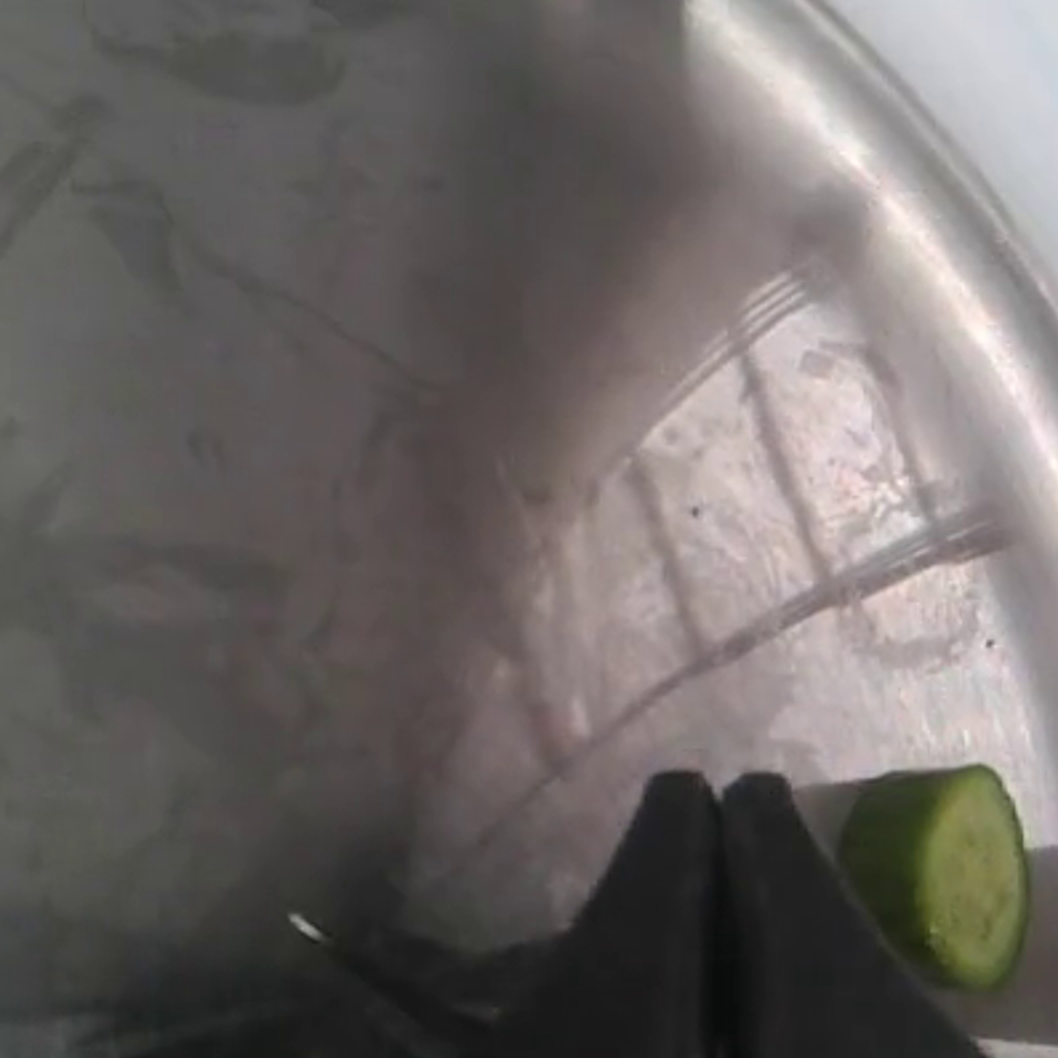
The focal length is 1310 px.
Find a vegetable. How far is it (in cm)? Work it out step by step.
Location: (944, 870)
Edges: (934, 771), (934, 982)
Span in pixels = 982 - 771 = 211 px
Real span ~ 2.5 cm
Distance = focal length * real span / span in pixels = 1310 * 2.5 / 211 = 15.5 cm
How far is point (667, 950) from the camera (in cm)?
8.5
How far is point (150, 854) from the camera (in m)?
0.121
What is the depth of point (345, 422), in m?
0.143
